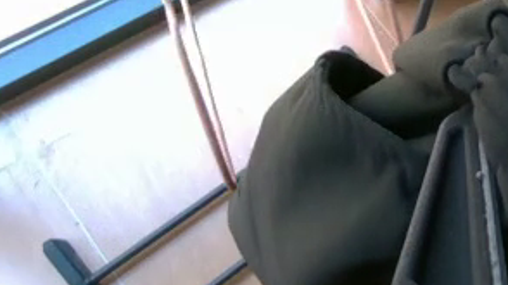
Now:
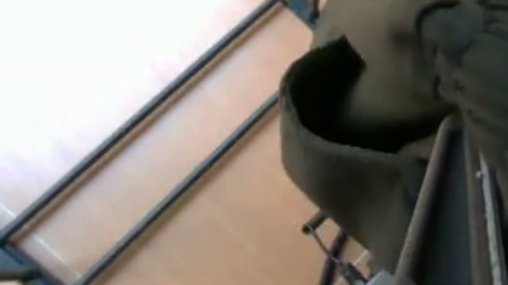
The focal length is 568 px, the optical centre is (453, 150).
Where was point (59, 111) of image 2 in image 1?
[161, 172]
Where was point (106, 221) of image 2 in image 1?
[182, 278]
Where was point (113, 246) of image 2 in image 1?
out of view
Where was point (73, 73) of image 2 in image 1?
[179, 140]
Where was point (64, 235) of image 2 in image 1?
out of view
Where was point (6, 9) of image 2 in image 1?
[135, 79]
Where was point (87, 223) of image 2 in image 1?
[165, 277]
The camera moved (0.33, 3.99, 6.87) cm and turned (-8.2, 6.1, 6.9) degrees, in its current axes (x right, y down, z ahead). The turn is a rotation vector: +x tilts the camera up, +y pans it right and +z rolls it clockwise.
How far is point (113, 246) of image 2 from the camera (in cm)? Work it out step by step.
Match in image 1: out of view, so can't triangulate
Depth ≈ 114.0 cm
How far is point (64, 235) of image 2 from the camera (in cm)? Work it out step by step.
Match in image 1: out of view, so can't triangulate
Depth ≈ 112.4 cm
